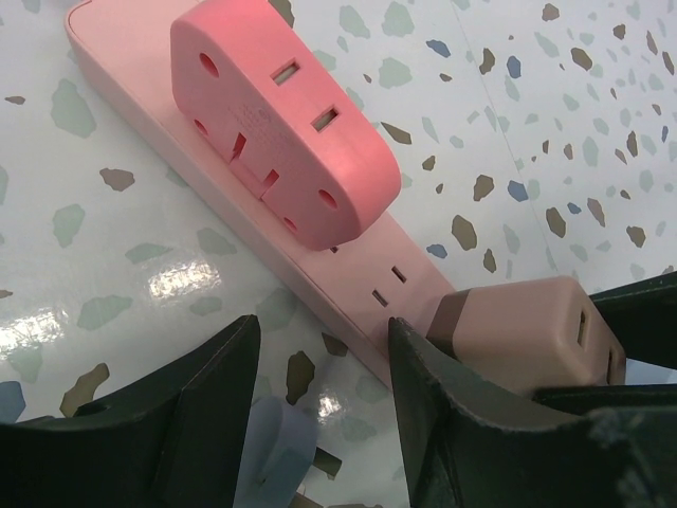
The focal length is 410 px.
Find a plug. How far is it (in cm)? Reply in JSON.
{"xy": [530, 336], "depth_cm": 10.5}
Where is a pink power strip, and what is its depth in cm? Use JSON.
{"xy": [365, 280], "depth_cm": 15.1}
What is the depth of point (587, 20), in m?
0.295
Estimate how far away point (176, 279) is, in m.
0.152
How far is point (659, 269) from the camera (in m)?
0.279
